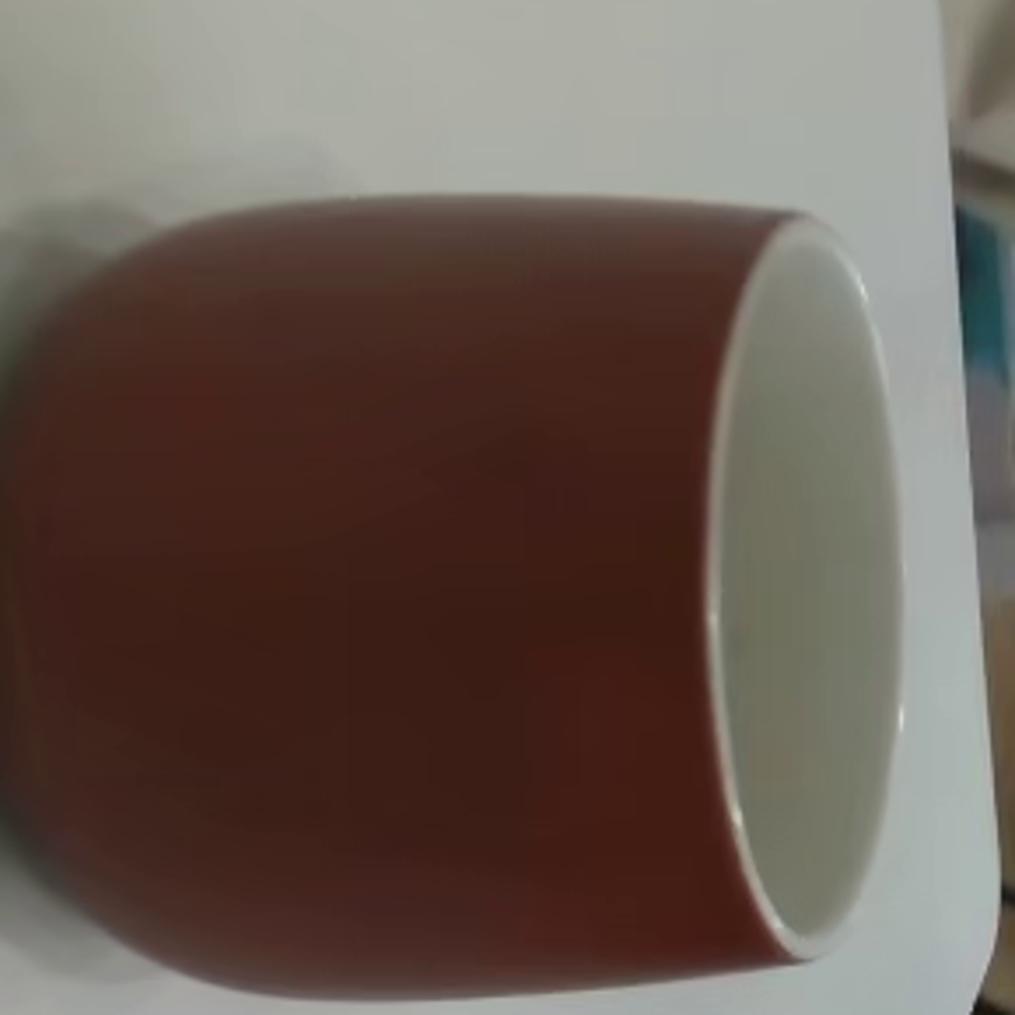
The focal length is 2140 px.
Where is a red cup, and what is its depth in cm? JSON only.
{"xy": [435, 547], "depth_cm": 20.8}
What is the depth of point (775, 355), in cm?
24.1
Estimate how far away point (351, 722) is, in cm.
21.4
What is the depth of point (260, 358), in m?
0.222
